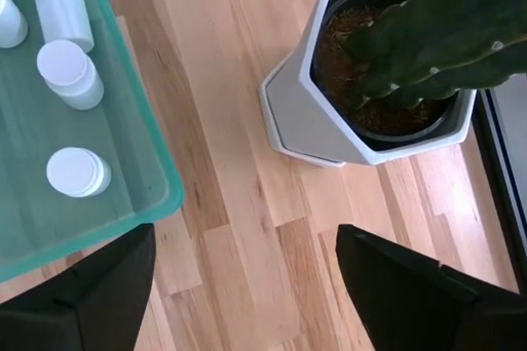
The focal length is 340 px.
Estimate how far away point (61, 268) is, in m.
0.311
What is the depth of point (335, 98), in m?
0.241
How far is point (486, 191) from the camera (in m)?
0.403
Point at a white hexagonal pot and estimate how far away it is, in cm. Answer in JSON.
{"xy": [312, 135], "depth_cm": 26.2}
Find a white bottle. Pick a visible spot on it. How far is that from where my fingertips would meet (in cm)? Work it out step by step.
Where the fingertips would meet: pixel (252, 235), depth: about 10.9 cm
White bottle: pixel (71, 10), depth: about 28.5 cm
Forward = object depth - fingertip depth = 28.5 - 10.9 = 17.6 cm
Right of the fingertips: about -13.9 cm
Down from the fingertips: about -16.4 cm
Distance = sqrt(forward^2 + right^2 + down^2) = sqrt(17.6^2 + (-13.9)^2 + (-16.4)^2) = 27.8 cm
